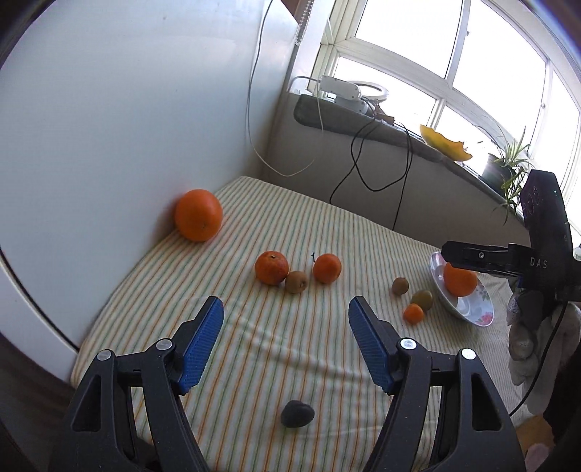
[request] Which of the brown fruit at x=297, y=281 or the large orange at x=198, y=210 would throw a shadow covering more area if both stood equally far from a single light?
[reply] the large orange
[request] If a bug swapped left and right in a detector, which object would it wrongly call the right one, the brown fruit at x=297, y=281 or the large orange at x=198, y=210?
[reply] the large orange
[request] When a scanner sweeps this picture from top to bottom, does it reach the large orange at x=198, y=210 later than the brown fruit at x=297, y=281?
[reply] no
[request] With image x growing to the right, if the target is the large orange at x=198, y=210 and the gripper is at the brown fruit at x=297, y=281, is the error (target x minus gripper x) negative or positive?
[reply] negative
[request] If claim one is that the large orange at x=198, y=210 is narrower than the brown fruit at x=297, y=281 and claim two is that the large orange at x=198, y=210 is wider than the brown fruit at x=297, y=281, which is accurate, claim two or claim one?
[reply] claim two
